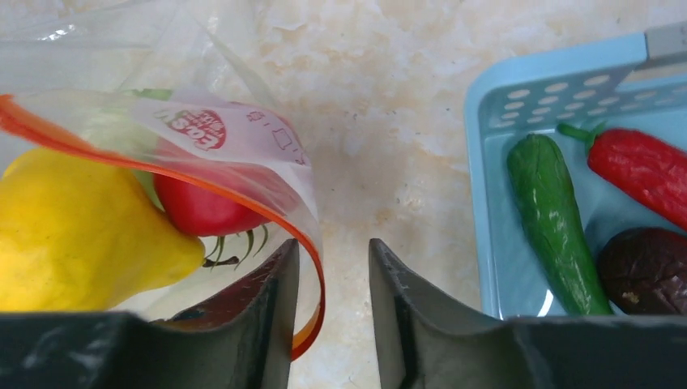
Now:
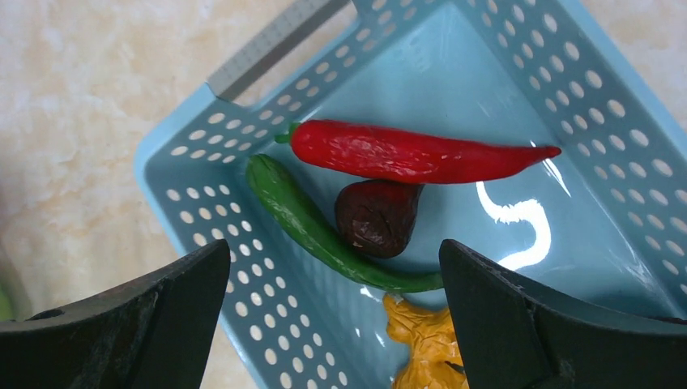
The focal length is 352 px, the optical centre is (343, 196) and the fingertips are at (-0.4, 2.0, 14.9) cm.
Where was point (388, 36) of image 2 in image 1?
out of view
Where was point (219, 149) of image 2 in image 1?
[526, 111]
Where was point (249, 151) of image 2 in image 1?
[527, 126]
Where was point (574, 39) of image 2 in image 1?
out of view
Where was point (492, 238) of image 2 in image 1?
out of view
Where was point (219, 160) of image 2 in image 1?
[502, 120]
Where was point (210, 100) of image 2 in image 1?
[633, 59]
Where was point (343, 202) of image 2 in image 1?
[641, 246]
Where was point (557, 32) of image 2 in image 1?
out of view
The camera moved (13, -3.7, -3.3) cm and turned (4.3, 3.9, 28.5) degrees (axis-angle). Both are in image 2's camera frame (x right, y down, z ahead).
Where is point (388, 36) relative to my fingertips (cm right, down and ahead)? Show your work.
Same point in image 1: out of view, so can't triangulate
Estimated depth ≈ 21.5 cm
Right of the camera = (x - centre x) × depth / focal length = (388 - 343) × 21.5 / 352 = 2.7 cm
Down from the camera = (y - centre y) × depth / focal length = (36 - 196) × 21.5 / 352 = -9.8 cm
Offset = (right, down, depth) - fingertips = (2.7, -9.8, 21.5) - (-0.4, 2.0, 14.9) = (3.1, -11.8, 6.6) cm
Between the fingers? no
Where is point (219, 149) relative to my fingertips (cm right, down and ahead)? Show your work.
Same point in image 1: (526, 111)
Lens distortion: small
Without the rotation = (526, 111) rotated by (-4.3, -3.9, -28.5) degrees = (441, 72)
Shift in x = 441 - 219 = 222 px
Pixels from centre = 441 - 343 = 98 px
Depth = (focal length × move right - pixels from centre × move ahead) / shift = (352 × 13 - 98 × (-3.3)) / 222 = (4576 - (-323.4)) / 222 = 4899.4 / 222 = 22.1 cm
Right of the camera = (x - centre x) × depth / focal length = (219 - 343) × 22.1 / 352 = -7.8 cm
Down from the camera = (y - centre y) × depth / focal length = (149 - 196) × 22.1 / 352 = -3.0 cm
Offset = (right, down, depth) - fingertips = (-7.8, -3.0, 22.1) - (-0.4, 2.0, 14.9) = (-7.4, -5.0, 7.2) cm
Between the fingers? no
